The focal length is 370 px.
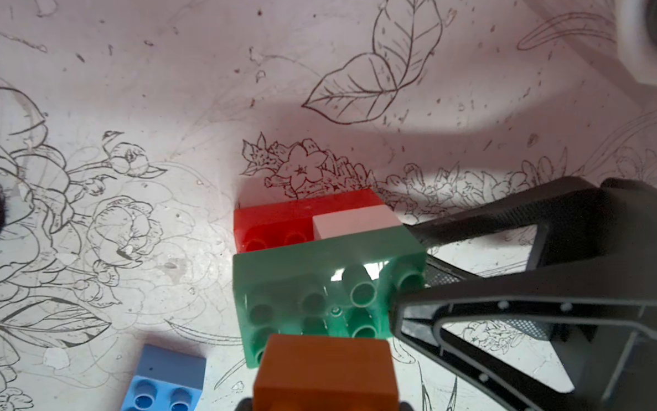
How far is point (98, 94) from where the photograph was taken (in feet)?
0.459

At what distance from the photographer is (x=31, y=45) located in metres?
0.130

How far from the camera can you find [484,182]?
18.5 cm

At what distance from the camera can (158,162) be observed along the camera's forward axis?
153 millimetres

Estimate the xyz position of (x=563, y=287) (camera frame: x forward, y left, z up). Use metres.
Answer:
(0.104, -0.066, -0.022)

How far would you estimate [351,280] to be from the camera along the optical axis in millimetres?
119

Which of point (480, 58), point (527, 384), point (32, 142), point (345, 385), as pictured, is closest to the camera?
point (345, 385)

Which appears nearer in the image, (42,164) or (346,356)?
(346,356)

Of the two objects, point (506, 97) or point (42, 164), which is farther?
point (506, 97)

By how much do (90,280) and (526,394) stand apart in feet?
0.580

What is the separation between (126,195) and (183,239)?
2.9cm

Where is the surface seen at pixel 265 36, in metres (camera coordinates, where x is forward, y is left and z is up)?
(0.143, 0.024, 0.060)

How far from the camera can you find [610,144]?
192 mm

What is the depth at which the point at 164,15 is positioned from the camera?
13.5 centimetres

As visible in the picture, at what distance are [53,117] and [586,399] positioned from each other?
0.204 meters

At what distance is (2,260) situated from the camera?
15.5 cm

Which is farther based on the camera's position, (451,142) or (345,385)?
(451,142)

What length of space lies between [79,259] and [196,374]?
73 mm

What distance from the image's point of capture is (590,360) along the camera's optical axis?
11.4 cm

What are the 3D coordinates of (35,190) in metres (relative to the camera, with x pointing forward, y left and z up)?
(0.148, 0.116, 0.006)

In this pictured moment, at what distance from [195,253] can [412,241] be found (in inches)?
3.92

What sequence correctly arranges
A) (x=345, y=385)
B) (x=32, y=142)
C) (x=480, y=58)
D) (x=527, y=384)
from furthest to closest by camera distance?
(x=480, y=58) → (x=32, y=142) → (x=527, y=384) → (x=345, y=385)

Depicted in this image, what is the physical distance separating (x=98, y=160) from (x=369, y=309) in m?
0.118
